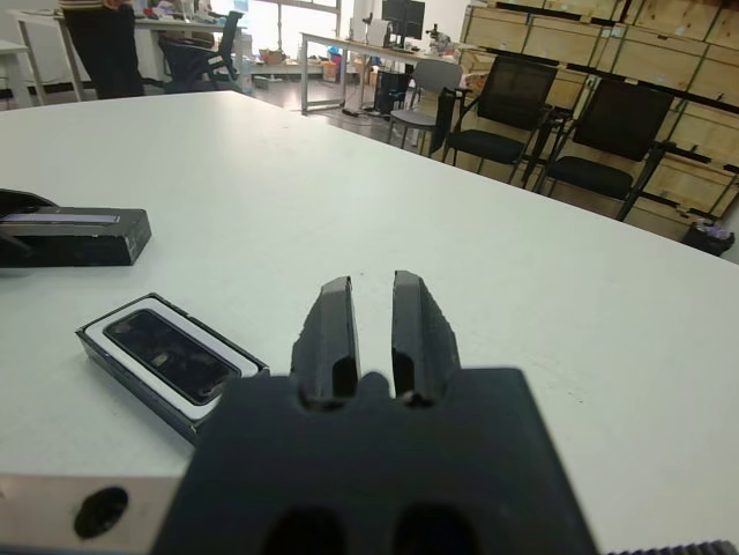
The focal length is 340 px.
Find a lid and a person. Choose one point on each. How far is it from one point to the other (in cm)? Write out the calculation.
Lid: at (69, 229), depth ≈ 26.5 cm
Person: at (97, 41), depth ≈ 163.6 cm
Difference in the image plane ≈ 168.6 cm
Depth difference = 163.6 - 26.5 = 137.1 cm
Straight-line distance = √(difference in the image plane² + depth difference²) = √(168.6² + 137.1²) = 217.3 cm
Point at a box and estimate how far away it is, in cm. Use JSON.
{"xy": [135, 371], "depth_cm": 18.3}
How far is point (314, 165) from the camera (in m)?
0.510
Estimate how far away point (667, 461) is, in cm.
21.0
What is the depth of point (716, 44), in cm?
157.5
